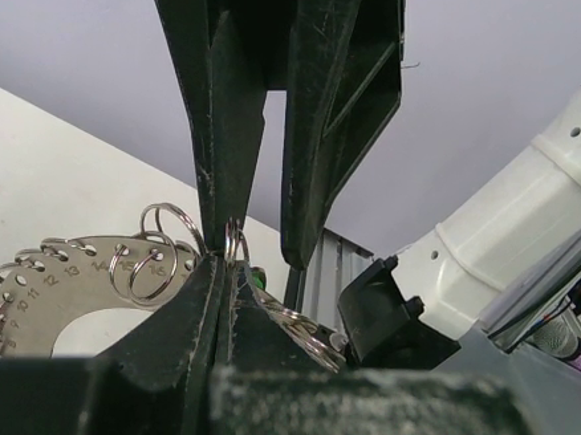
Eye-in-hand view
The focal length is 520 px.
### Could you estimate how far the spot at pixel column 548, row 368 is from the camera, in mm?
approx. 759 mm

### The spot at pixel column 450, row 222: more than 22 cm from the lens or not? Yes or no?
yes

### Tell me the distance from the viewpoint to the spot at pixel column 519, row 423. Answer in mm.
approx. 33 mm

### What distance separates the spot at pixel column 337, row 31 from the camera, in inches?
approx. 5.3 in

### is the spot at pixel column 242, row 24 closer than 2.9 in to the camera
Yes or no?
no

